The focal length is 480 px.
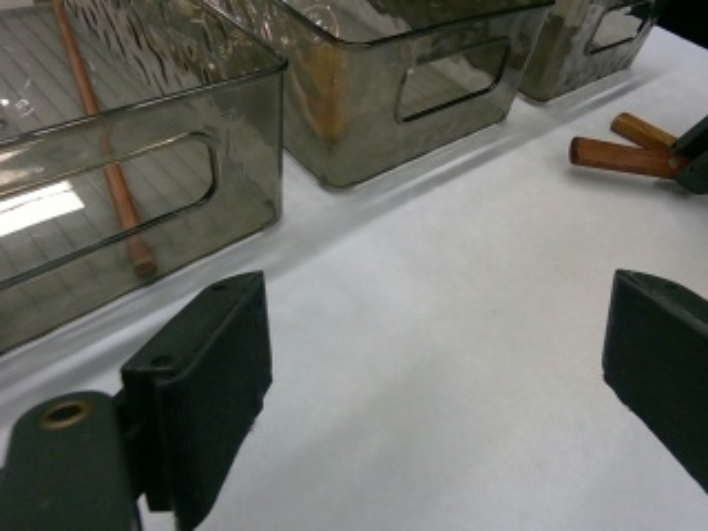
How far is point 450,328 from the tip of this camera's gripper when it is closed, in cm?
9.1

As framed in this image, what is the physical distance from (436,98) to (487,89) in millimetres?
44

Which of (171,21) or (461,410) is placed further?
(171,21)

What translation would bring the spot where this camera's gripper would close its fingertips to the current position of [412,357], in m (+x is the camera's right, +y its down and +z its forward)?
(0.003, 0.028, 0.076)

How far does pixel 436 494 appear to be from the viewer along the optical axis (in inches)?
6.04

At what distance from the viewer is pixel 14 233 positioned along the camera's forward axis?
14.6 centimetres

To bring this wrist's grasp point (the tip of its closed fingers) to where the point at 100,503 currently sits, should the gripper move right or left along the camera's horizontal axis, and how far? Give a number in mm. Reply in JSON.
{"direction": "left", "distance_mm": 45}

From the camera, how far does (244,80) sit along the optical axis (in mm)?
163

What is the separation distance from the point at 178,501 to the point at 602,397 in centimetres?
16.8

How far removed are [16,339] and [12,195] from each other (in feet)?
0.188

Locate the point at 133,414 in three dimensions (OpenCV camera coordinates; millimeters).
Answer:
(-29, 20, 67)

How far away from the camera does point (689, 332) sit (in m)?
0.072

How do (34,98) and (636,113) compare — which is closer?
(34,98)

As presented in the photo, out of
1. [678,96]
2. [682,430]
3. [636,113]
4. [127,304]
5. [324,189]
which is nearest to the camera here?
[682,430]

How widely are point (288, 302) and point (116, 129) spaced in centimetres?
8.8

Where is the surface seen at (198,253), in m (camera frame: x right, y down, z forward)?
(-0.063, -0.005, 0.203)

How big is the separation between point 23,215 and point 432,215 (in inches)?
6.55

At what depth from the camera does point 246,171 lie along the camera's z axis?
0.626 feet

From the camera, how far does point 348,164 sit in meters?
0.234

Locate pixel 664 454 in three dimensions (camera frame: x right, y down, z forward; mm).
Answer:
(117, 71, 169)

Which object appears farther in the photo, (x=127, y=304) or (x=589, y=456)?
(x=127, y=304)

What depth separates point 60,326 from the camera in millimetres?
179

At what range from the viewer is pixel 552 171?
0.282 metres

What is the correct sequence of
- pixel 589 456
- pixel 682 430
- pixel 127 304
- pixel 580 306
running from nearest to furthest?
pixel 682 430
pixel 589 456
pixel 127 304
pixel 580 306

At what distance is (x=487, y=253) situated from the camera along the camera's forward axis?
0.230 m

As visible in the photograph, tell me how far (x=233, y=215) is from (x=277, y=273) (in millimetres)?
30

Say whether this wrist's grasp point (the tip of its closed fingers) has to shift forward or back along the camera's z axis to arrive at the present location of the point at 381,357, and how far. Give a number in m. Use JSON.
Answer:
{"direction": "forward", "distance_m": 0.074}
